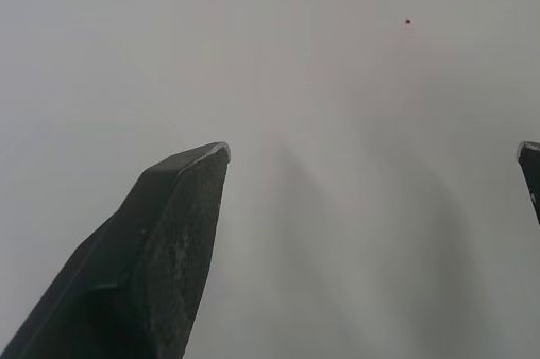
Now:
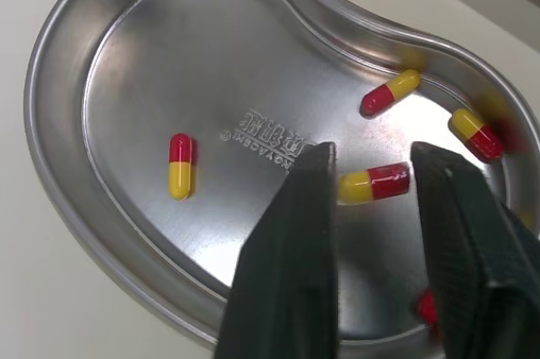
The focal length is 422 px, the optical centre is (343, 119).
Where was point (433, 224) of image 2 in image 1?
on the gripper
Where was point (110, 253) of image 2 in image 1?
out of view
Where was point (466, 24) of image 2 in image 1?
out of view
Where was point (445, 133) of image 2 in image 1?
out of view
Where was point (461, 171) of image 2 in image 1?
on the gripper
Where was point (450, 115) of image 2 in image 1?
out of view
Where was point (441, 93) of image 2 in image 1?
out of view
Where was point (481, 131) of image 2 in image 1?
out of view
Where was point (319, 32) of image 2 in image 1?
out of view
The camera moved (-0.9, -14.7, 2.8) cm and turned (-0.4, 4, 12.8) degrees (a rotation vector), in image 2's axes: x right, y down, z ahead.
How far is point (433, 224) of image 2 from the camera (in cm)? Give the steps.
In image 1: it moves with the camera, so can't triangulate
Depth by eye ≈ 8.1 cm
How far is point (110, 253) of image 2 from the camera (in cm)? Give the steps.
In image 1: out of view, so can't triangulate
Depth by eye ≈ 12.8 cm
